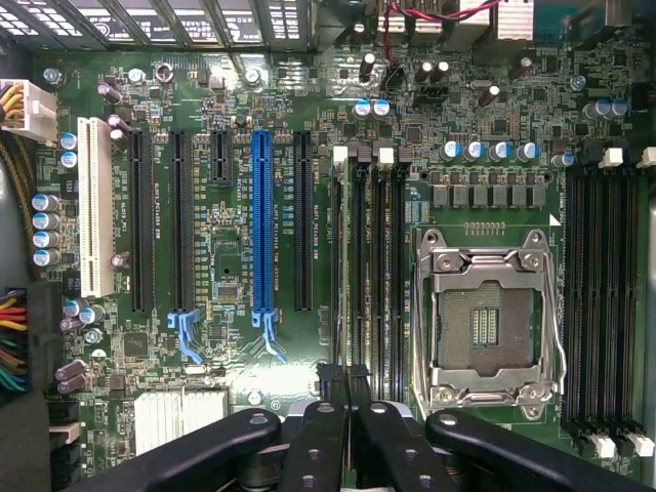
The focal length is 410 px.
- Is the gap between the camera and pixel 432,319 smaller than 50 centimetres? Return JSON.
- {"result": true}
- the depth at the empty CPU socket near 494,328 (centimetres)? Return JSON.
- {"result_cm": 21.4}
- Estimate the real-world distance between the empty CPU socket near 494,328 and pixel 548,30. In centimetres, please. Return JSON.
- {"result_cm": 15.8}
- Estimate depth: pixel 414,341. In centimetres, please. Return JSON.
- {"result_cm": 21.4}
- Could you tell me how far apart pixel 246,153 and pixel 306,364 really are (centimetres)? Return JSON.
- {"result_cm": 11.5}
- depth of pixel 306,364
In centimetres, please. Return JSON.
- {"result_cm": 21.4}
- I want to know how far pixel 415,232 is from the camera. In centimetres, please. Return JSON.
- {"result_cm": 21.3}
